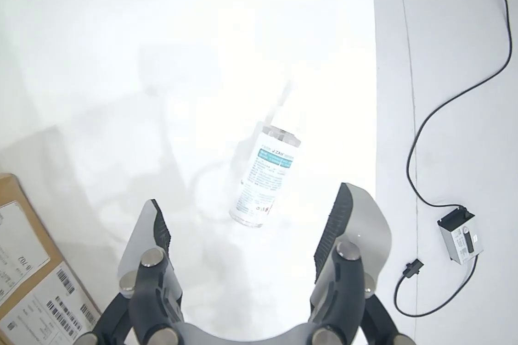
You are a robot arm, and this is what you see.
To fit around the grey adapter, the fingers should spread 15 cm.
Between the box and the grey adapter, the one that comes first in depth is the box.
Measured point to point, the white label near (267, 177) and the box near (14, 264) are 25 cm apart.
